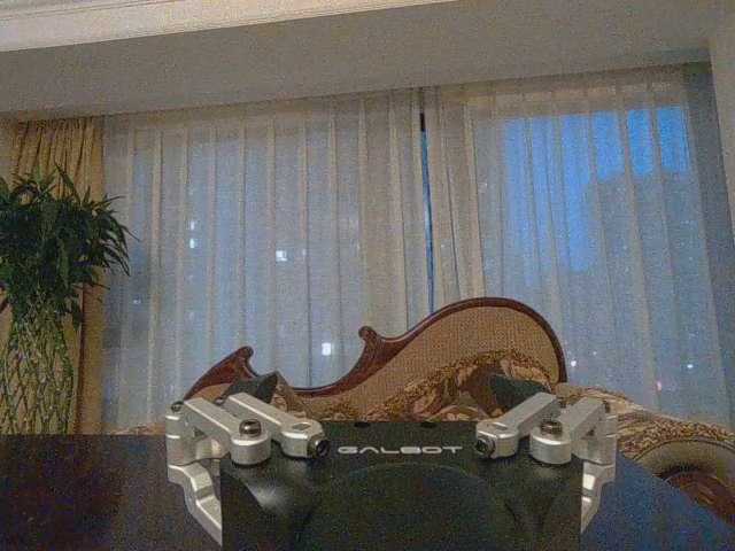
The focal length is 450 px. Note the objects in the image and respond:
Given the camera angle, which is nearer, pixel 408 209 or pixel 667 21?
pixel 667 21

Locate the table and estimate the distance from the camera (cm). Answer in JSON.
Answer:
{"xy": [80, 488], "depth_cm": 50.5}

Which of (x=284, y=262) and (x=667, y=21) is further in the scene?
(x=284, y=262)

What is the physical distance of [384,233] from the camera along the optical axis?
8.741 ft

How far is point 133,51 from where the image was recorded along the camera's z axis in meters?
2.086

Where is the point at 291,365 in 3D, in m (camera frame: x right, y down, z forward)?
(-0.422, 0.521, 2.667)

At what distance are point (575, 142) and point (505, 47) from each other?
80.2 cm

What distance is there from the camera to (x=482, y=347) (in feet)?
6.040

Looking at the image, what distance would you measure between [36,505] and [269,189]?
96.98 inches

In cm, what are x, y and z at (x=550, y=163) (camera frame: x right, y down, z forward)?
(110.3, -67.0, 262.1)

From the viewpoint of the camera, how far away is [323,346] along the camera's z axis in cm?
265.7

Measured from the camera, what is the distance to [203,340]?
8.981 ft

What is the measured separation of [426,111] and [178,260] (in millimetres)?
1790

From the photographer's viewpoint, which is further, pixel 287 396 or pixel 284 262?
pixel 284 262

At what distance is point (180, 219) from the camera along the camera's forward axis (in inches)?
111.54

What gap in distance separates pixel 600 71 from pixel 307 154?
169.8 centimetres

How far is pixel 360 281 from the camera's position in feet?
8.738

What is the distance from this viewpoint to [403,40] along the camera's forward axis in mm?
2065
